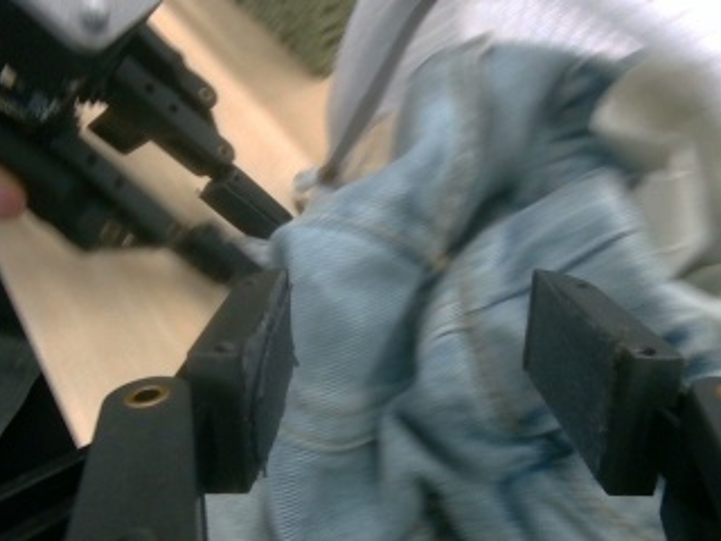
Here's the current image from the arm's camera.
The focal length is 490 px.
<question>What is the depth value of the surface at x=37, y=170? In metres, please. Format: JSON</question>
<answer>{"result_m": 0.161}</answer>
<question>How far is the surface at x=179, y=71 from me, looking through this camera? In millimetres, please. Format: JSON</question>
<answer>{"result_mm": 182}</answer>
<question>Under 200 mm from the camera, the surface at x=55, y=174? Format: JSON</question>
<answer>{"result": true}</answer>
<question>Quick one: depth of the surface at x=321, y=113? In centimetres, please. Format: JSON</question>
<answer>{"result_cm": 26.3}</answer>
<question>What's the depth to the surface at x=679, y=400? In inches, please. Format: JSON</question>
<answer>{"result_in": 2.6}</answer>
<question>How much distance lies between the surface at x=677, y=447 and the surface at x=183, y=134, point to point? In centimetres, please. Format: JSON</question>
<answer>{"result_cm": 17.9}</answer>
